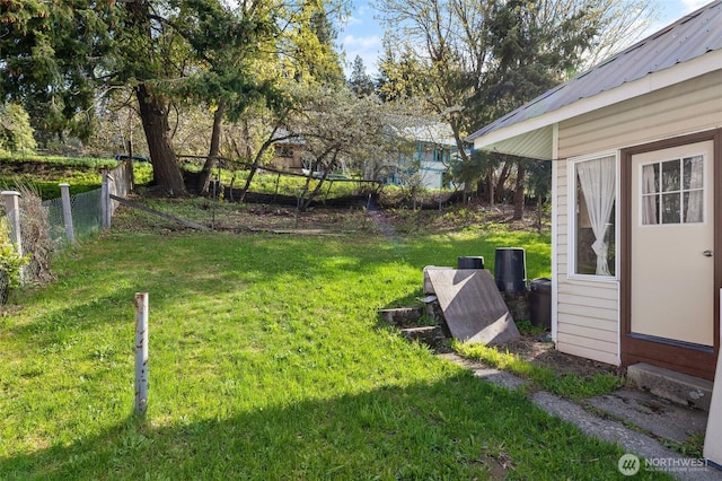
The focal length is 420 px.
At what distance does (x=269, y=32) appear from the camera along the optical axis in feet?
34.4

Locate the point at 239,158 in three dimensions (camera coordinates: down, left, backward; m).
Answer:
(-3.69, 5.47, -19.16)

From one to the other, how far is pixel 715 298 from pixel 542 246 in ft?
23.1

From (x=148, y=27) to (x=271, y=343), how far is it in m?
10.7

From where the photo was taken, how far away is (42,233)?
5.33m

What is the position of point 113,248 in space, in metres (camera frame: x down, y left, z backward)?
(0.15, 4.33, -7.42)

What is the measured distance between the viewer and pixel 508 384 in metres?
3.45

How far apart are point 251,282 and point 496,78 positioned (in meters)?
10.4

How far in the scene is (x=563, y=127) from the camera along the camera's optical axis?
15.0ft

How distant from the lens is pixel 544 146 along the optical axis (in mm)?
5531

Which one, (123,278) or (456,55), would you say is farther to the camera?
(456,55)

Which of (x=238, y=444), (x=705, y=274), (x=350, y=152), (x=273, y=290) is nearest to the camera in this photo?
(x=238, y=444)

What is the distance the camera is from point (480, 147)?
5293 mm

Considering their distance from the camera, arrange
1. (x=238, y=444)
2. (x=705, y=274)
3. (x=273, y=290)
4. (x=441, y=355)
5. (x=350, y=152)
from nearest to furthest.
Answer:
(x=238, y=444) < (x=705, y=274) < (x=441, y=355) < (x=273, y=290) < (x=350, y=152)

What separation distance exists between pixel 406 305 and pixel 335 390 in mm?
2219

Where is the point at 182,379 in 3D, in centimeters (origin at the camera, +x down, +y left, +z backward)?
(107, 138, -328)

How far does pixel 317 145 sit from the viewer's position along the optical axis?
1403 centimetres

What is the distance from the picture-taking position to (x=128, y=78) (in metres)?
9.43

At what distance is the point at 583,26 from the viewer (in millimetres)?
12445

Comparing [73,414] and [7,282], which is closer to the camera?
[73,414]

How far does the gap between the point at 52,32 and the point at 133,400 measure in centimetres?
771

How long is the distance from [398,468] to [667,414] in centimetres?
210
